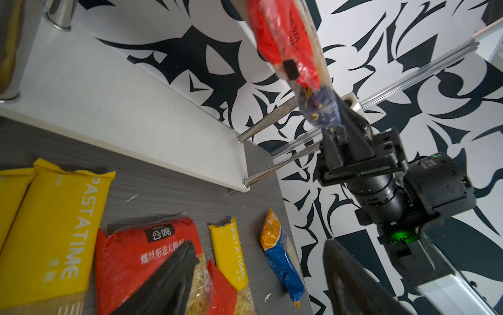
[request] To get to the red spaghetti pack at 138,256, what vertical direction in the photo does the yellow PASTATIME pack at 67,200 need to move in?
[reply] down
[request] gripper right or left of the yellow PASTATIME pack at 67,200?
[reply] right
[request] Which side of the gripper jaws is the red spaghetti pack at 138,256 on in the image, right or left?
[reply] left
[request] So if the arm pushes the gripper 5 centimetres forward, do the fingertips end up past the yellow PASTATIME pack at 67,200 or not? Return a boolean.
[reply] False
